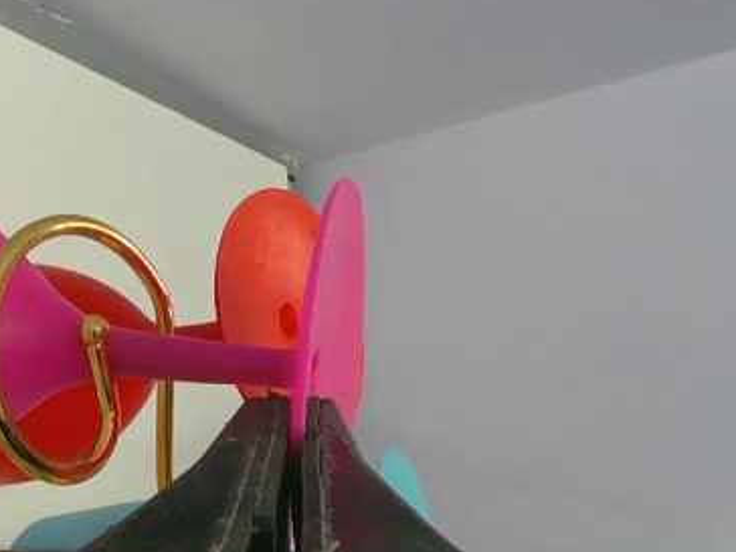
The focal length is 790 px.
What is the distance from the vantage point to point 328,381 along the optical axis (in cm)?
15.7

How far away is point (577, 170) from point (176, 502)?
932mm

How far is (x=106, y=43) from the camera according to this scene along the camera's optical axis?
734mm

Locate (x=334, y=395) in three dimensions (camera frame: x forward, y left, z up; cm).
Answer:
(16.3, 0.7, -2.5)

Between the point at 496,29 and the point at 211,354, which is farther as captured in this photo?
the point at 496,29

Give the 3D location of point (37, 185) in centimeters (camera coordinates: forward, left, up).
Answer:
(61.6, 26.2, 7.2)

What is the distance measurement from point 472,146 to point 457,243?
0.124 m

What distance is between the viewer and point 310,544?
77 millimetres

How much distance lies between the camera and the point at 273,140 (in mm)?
1006

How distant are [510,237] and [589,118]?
168 mm

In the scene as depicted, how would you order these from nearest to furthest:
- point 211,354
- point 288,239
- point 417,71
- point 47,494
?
1. point 211,354
2. point 288,239
3. point 47,494
4. point 417,71

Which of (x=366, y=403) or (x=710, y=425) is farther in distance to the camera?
(x=366, y=403)

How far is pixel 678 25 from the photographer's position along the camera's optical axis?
84.4cm

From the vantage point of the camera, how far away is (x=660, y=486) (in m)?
0.895

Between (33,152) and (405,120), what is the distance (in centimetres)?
50.5

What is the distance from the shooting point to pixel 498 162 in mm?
1006

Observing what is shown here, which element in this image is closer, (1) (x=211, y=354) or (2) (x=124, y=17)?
(1) (x=211, y=354)

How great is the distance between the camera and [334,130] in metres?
1.010

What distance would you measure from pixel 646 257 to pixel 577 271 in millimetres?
78

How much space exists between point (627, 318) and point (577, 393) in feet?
0.342

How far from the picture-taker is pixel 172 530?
0.080 metres

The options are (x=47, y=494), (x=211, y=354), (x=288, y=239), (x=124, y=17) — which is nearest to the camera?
(x=211, y=354)

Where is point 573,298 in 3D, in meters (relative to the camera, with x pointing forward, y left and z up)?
(0.953, -0.242, -0.027)
